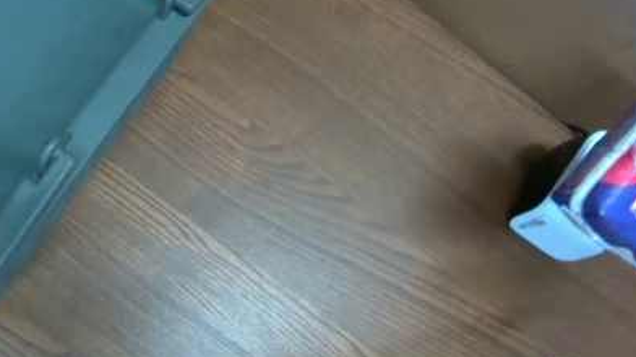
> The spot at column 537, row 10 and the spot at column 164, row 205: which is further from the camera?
The spot at column 537, row 10.
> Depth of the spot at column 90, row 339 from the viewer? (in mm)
446 mm.
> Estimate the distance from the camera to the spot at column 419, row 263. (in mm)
586 mm.
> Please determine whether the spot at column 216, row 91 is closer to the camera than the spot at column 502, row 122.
Yes.
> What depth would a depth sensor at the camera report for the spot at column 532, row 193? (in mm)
629 mm.
